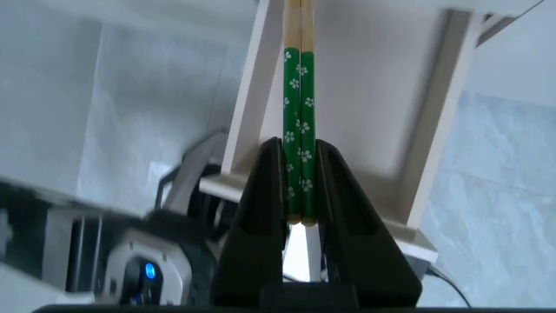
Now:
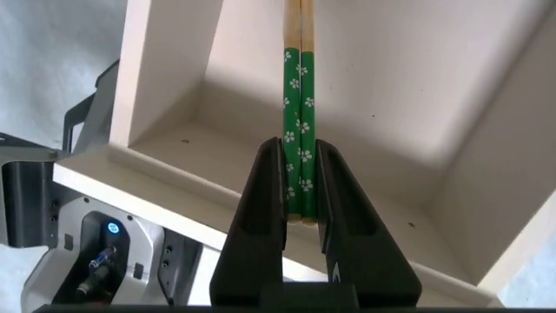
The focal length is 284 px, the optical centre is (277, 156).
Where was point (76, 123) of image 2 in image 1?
[167, 182]
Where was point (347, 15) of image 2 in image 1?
[335, 105]
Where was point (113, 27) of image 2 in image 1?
[188, 121]
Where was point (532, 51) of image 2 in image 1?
[426, 114]
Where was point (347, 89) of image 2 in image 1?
[341, 142]
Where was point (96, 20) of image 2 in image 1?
[177, 118]
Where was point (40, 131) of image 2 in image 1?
[126, 199]
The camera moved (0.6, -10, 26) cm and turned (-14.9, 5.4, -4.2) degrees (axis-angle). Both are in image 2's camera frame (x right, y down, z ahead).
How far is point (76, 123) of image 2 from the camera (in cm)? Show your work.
In image 1: (167, 182)
Lens distortion: small
Without the rotation = (167, 182) rotated by (14.9, -5.4, 4.2) degrees = (134, 97)
Shift in x = 134 − 76 = 58 px
Pixels from centre = 134 − 277 = -143 px
Depth = (focal length × move right − pixels from centre × move ahead) ÷ shift = (284 × 0.6 − (-143) × 26) ÷ 58 = (170.4 − (-3718)) ÷ 58 = 3888.4 ÷ 58 = 67.0 cm
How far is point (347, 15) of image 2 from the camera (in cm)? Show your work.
In image 1: (335, 105)
Lens distortion: small
Without the rotation = (335, 105) rotated by (14.9, -5.4, 4.2) degrees = (318, 29)
Shift in x = 318 − 347 = -29 px
Pixels from centre = 318 − 277 = 41 px
Depth = (focal length × move right − pixels from centre × move ahead) ÷ shift = (284 × 0.6 − 41 × 26) ÷ (-29) = (170.4 − 1066) ÷ (-29) = -895.6 ÷ (-29) = 30.9 cm
